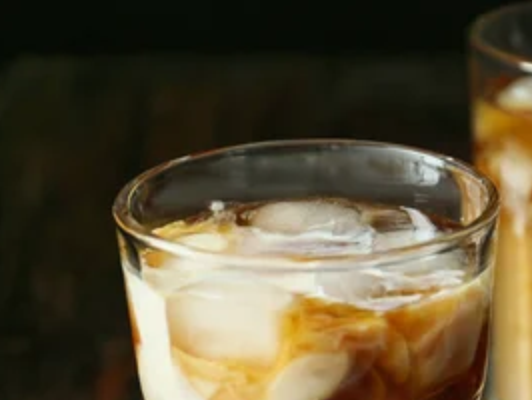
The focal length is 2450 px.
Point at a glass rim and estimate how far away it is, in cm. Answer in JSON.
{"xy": [317, 259], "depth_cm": 54.9}
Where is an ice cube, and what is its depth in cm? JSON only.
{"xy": [307, 229], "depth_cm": 58.3}
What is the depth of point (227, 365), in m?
0.562
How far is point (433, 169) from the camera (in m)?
0.602
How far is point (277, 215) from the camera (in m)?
0.593
